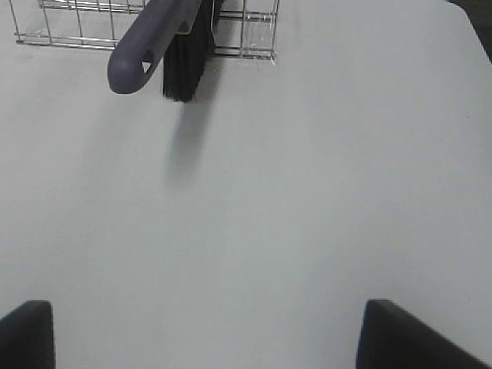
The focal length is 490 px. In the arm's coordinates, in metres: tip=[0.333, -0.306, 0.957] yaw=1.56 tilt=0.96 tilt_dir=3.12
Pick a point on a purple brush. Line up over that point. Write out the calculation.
Purple brush: at (172, 32)
Going straight down, the gripper lands: below the image
Error right in the image ~ -0.020 m
Error up in the image ~ 0.301 m
Image right, in the arm's axes = (cos(yaw), sin(yaw)) = (cos(1.56), sin(1.56)) = (0.011, 1.000)
Image up, in the arm's axes = (-sin(yaw), cos(yaw)) = (-1.000, 0.011)
Move = error right * image right + error up * image up = -0.020 * (0.011, 1.000) + 0.301 * (-1.000, 0.011) = (-0.301, -0.017) m
Target = tip + move = (0.333, -0.306) + (-0.301, -0.017) = (0.032, -0.323) m
Length of the move = sqrt((-0.301)**2 + (-0.017)**2) = 0.301 m
Lined up before the move (within 0.02 m)? 0.301 >= 0.02, so no
